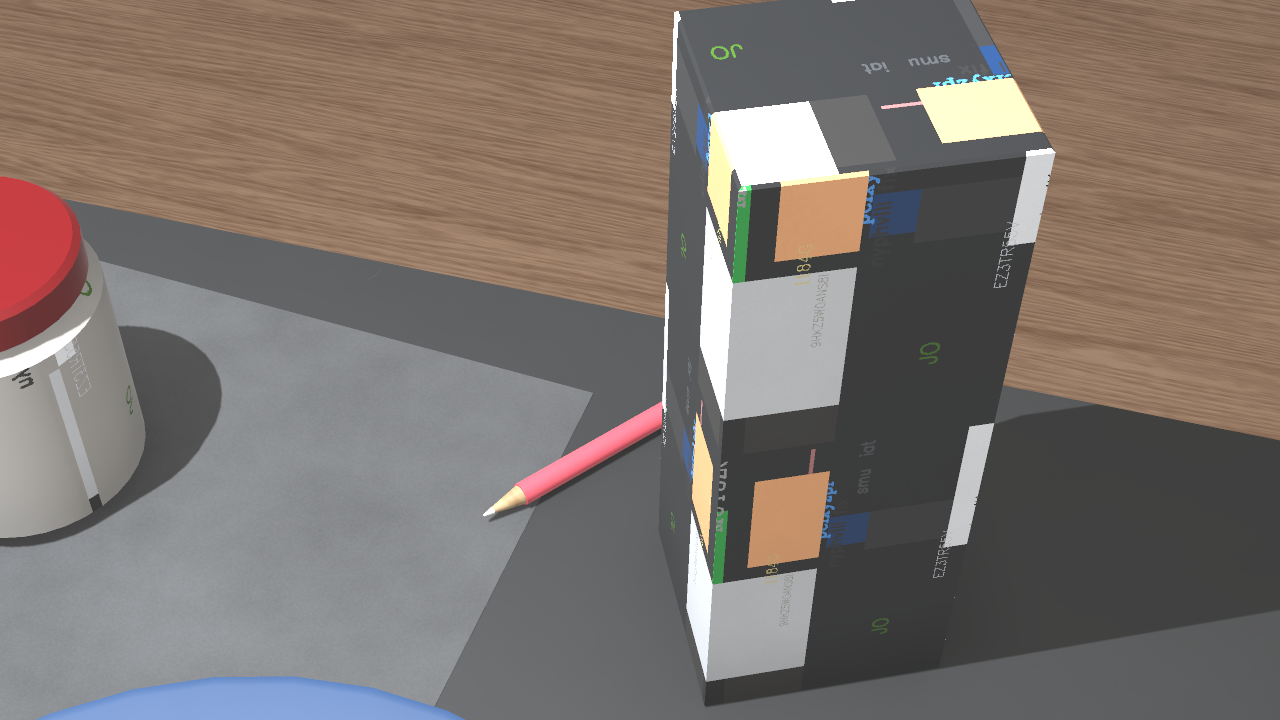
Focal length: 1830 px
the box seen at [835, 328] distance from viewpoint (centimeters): 43.4
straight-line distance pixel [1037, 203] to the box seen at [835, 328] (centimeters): 5.5
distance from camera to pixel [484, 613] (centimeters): 56.4
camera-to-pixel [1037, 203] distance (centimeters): 41.7
